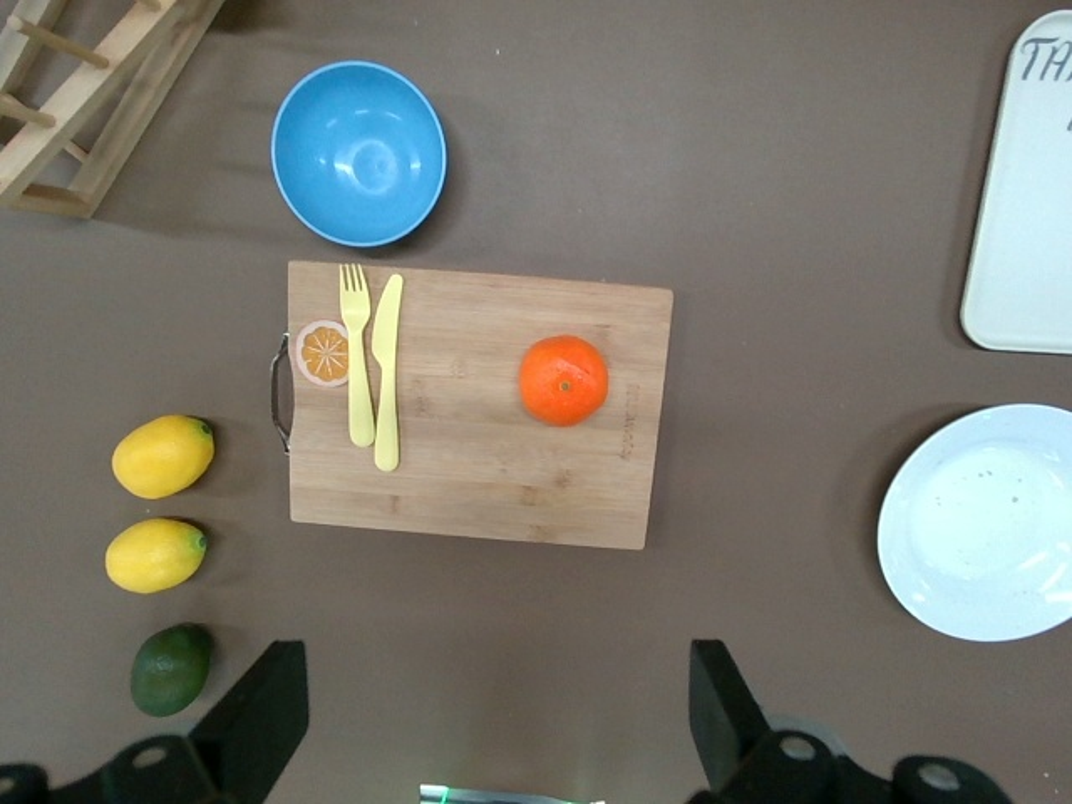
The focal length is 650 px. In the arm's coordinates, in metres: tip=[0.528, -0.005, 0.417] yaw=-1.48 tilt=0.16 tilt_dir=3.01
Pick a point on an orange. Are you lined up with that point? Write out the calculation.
Orange: pixel (565, 382)
Spot straight below the gripper: (543, 376)
Gap right in the picture ≈ 0.017 m
Gap up in the picture ≈ -0.005 m
Picture right, in the arm's axes = (cos(yaw), sin(yaw)) = (cos(-1.48), sin(-1.48)) = (0.091, -0.996)
Picture up, in the arm's axes = (-sin(yaw), cos(yaw)) = (0.996, 0.091)
Move = gap right × picture right + gap up × picture up = 0.017 × (0.091, -0.996) + (-0.005) × (0.996, 0.091) = (-0.003, -0.017) m
New position = tip + move = (0.528, -0.005) + (-0.003, -0.017) = (0.525, -0.022) m
Length of the move = √((-0.003)² + (-0.017)²) = 0.017 m
Lined up (within 0.02 m)? 0.017 < 0.02, so yes
